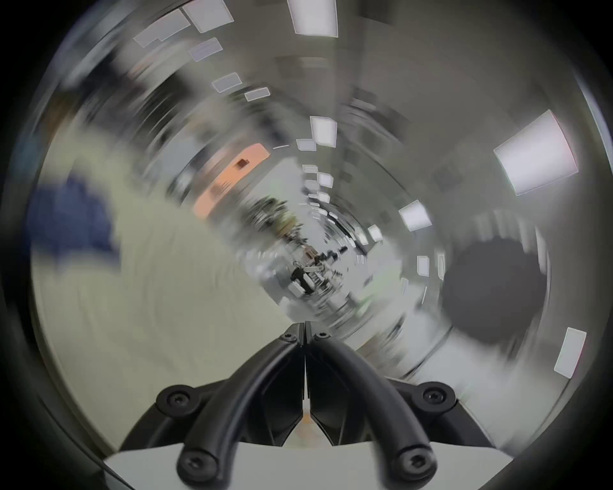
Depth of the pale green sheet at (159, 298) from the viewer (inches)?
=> around 15.0 in
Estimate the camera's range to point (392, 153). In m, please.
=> around 3.084 m
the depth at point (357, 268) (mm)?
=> around 6102 mm
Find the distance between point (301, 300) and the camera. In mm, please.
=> around 3958 mm
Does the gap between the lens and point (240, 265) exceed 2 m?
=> no
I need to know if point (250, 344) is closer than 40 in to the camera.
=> yes
